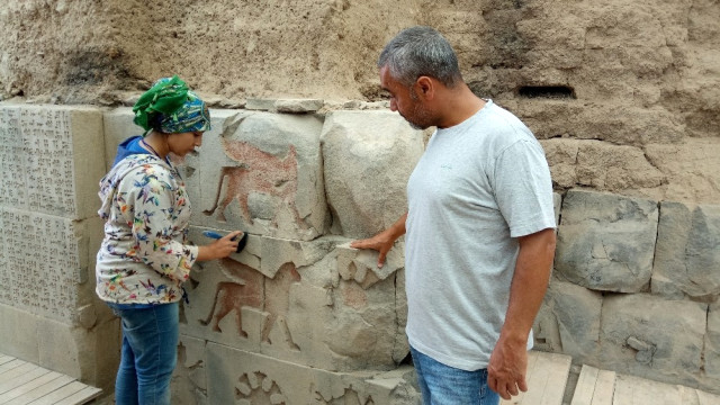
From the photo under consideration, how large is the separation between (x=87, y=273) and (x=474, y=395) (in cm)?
236

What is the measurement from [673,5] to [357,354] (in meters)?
2.52

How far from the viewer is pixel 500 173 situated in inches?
60.2

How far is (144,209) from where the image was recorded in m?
2.21

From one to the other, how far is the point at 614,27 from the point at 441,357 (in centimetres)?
230

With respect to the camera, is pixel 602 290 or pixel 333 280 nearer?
pixel 333 280

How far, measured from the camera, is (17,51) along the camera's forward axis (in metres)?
3.46

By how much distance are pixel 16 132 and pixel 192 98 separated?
1.56 metres

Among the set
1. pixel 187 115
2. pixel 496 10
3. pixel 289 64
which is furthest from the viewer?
pixel 496 10

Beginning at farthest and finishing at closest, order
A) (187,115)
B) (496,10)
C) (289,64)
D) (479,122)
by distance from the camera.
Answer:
(496,10) > (289,64) > (187,115) > (479,122)

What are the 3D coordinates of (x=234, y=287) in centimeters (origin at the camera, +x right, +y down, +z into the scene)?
(-64, 43, 285)

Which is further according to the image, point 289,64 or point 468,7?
point 468,7

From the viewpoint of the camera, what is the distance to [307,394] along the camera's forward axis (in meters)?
2.71

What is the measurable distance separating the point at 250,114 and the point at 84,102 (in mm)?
1169

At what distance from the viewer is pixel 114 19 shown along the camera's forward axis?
3.09 m

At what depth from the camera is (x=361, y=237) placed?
8.44 ft

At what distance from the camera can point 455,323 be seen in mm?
1661

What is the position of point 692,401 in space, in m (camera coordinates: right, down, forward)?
(1.67, 1.00, 2.81)

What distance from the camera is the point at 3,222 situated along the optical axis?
11.0ft

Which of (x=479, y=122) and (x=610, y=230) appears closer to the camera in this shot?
(x=479, y=122)

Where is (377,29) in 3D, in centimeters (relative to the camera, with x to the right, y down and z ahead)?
(9, -93, 300)

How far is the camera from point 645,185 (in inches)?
120

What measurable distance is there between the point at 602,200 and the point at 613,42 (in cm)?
88
